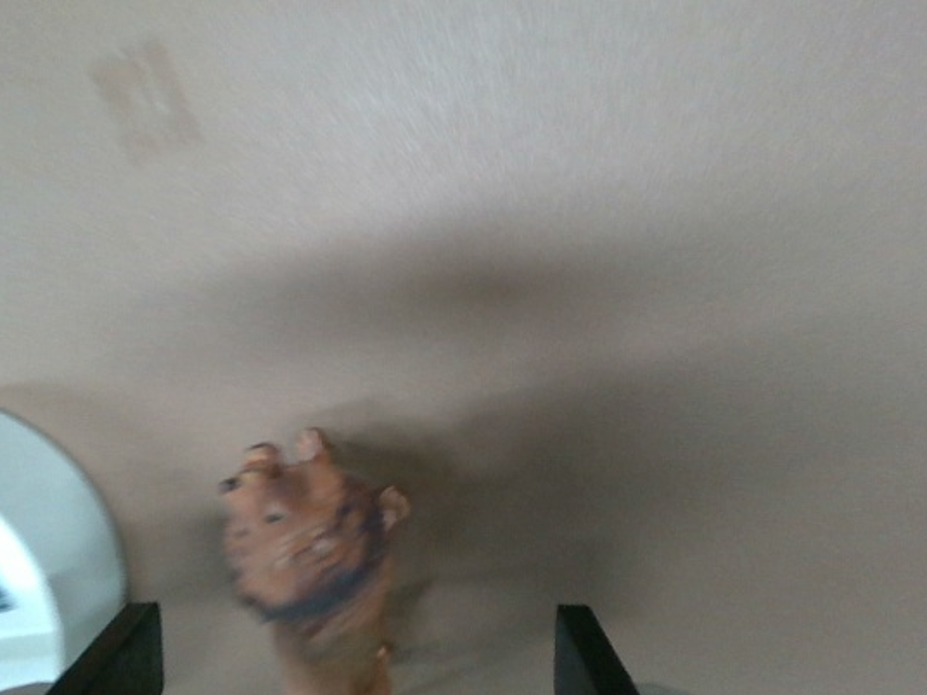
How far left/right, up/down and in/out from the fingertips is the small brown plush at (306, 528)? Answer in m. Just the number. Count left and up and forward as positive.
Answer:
[0.009, 0.033, -0.028]
